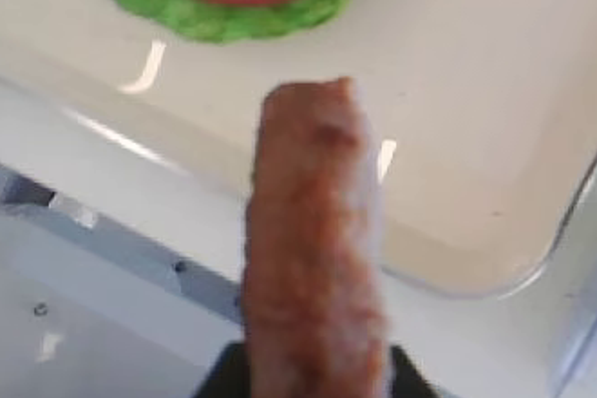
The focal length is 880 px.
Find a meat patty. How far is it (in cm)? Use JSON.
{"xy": [313, 266], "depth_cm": 9.1}
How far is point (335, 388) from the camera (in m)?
0.089
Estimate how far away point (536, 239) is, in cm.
28.7
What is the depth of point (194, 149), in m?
0.301
